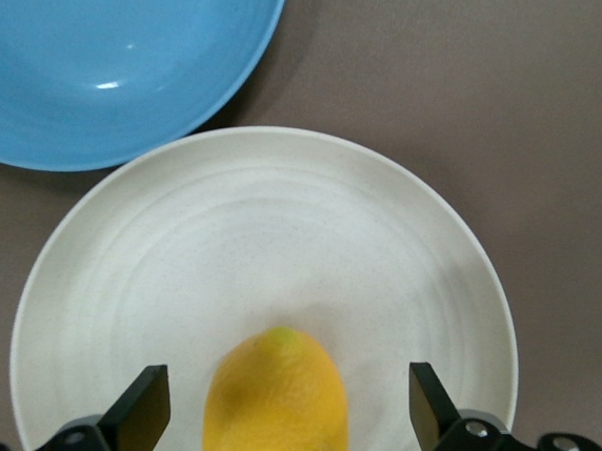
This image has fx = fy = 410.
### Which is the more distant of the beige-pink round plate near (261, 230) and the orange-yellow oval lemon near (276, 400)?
beige-pink round plate

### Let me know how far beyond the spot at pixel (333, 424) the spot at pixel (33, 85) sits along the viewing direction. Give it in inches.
1.1

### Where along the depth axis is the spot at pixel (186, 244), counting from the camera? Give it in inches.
7.8

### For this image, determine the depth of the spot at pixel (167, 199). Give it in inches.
7.3

